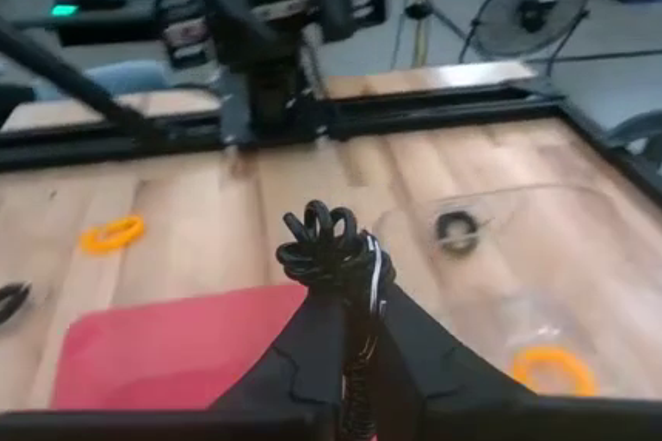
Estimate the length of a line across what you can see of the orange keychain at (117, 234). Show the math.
Real size ≈ 6.1 cm
Edge pixels: (81, 247), (144, 225)
Size in pixels = sqrt((144 - 81)^2 + (247 - 225)^2) = 67 px
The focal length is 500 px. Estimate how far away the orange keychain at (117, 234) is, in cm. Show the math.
Distance from the camera = focal length * real size / size in pixels = 500 * 6.1 / 67 = 45.5 cm
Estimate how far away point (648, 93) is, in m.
2.468
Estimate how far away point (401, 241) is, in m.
0.463
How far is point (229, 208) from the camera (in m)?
0.508
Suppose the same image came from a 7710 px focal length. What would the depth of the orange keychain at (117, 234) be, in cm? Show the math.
Distance from the camera = focal length * real size / size in pixels = 7710 * 6.1 / 67 = 702.0 cm
